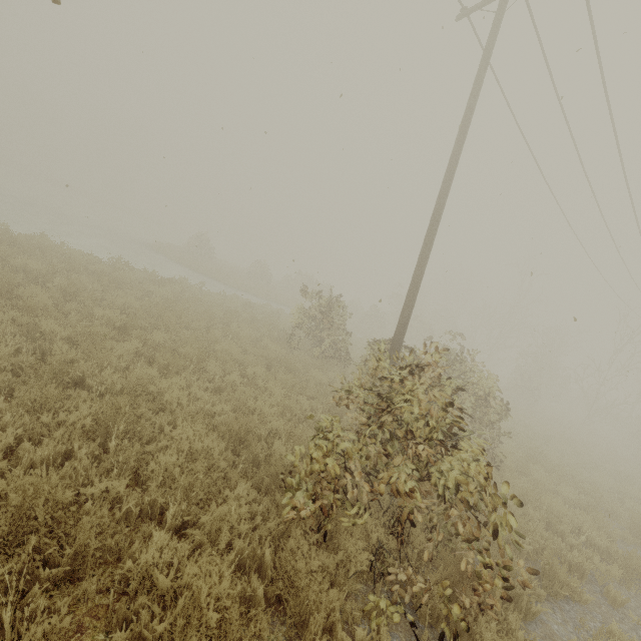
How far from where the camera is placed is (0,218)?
15.6 metres

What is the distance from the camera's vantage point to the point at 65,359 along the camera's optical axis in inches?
213

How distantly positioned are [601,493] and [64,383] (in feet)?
46.3

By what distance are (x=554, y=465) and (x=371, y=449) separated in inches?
408

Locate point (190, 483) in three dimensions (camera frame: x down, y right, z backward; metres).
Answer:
(2.02, -1.61, -3.97)

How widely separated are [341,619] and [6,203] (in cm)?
2706

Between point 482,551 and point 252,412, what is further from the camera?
point 252,412

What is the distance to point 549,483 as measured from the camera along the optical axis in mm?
9688

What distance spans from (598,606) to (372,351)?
6170 mm

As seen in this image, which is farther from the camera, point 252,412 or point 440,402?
point 252,412

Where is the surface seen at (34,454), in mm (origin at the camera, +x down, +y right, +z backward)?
(1457, -3116, -3492)

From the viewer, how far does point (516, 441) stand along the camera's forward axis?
12.7m

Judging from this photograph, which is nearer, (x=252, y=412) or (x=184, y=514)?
(x=184, y=514)

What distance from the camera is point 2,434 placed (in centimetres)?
351

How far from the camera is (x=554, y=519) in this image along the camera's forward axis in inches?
292

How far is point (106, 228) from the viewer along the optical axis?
88.4ft

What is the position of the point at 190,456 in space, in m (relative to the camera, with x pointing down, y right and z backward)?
(1.86, -1.77, -4.38)

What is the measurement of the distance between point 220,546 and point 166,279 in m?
12.4

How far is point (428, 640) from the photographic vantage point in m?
3.51

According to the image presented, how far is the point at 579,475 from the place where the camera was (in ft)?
38.0

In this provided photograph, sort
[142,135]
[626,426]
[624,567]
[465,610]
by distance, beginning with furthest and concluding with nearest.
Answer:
[142,135] > [626,426] > [624,567] > [465,610]

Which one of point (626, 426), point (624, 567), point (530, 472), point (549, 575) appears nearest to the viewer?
point (549, 575)
